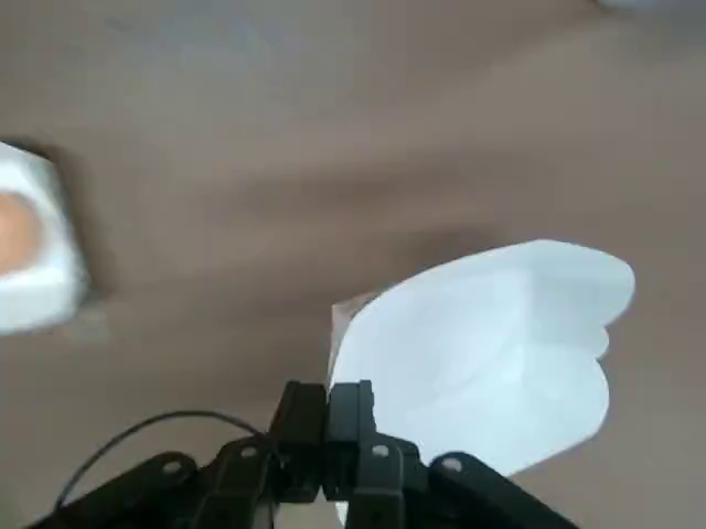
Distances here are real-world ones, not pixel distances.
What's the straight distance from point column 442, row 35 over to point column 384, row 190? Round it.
~11 cm.

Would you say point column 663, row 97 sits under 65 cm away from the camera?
Yes.

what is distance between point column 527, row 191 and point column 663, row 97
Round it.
~11 cm.

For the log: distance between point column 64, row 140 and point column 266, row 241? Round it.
~15 cm.

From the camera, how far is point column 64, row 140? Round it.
~28 cm.

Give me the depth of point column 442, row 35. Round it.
~28 cm.

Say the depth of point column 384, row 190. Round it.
~31 cm.

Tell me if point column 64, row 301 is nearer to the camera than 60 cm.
Yes.

